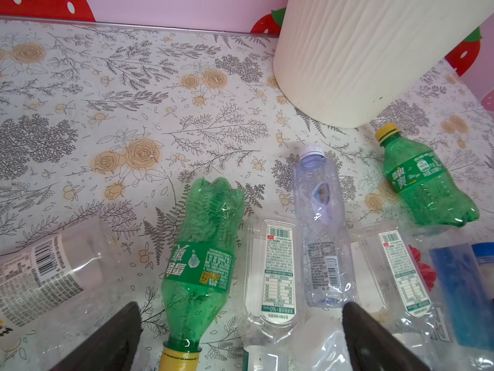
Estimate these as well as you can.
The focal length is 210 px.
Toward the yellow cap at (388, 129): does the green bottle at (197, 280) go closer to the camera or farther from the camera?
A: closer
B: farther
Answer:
B: farther
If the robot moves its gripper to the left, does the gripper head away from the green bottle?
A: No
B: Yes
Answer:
A: No
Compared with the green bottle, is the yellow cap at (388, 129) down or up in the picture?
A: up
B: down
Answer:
A: up
